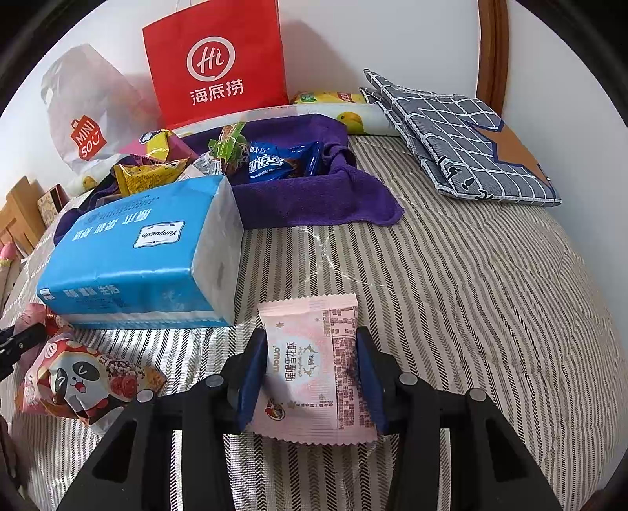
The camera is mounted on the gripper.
Is it the case that point 482,325 is closer to the camera than point 187,258? True or false?
Answer:
False.
In this picture, how far from the camera is point 349,306? Use m. Tell me briefly.
Answer:
0.122 meters.
Give me the depth of point 481,239. Use m. Tell me briefly.
Answer:
Depth: 0.171 meters.
How far from the camera would you say point 515,241 is? Use m. Tell me briefly.
Answer:
Roughly 0.167 meters from the viewpoint.
Which one is deeper in the image, point 466,281 or point 204,350? Answer in a sentence.
Answer:
Point 466,281 is further away.
